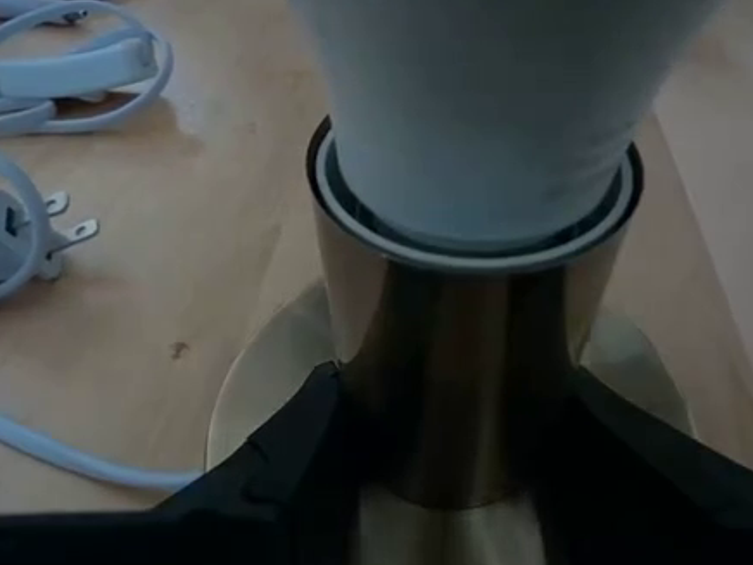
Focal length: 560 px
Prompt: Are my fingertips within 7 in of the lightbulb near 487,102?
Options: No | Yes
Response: Yes

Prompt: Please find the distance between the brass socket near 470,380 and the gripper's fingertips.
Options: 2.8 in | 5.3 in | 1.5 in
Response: 1.5 in

